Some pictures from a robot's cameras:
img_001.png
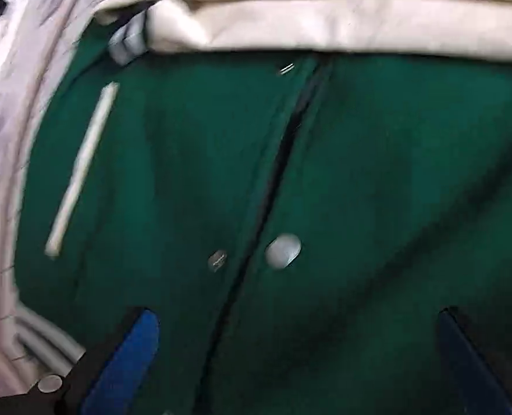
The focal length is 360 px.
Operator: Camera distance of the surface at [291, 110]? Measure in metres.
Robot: 0.189 m.
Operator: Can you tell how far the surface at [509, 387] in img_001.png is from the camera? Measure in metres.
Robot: 0.060 m.
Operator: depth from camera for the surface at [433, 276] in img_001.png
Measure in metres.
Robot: 0.143 m.
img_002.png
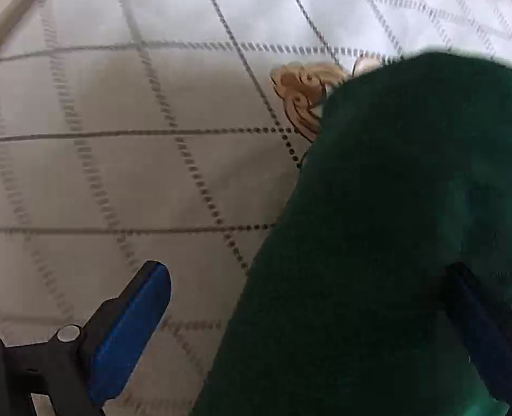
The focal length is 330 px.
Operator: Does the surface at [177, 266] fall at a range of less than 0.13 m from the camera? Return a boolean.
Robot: False
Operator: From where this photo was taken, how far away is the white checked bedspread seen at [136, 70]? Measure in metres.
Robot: 0.185 m.
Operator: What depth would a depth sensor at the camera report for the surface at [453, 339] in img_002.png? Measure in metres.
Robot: 0.091 m.
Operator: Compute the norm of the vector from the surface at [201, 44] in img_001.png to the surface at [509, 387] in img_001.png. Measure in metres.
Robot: 0.238 m.
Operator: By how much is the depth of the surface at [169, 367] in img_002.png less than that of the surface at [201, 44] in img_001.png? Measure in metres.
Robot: 0.030 m.
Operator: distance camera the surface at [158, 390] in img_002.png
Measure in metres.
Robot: 0.185 m.
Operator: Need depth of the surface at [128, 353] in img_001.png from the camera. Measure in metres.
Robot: 0.092 m.
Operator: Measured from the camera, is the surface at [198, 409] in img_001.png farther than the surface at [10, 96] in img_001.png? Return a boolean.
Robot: False
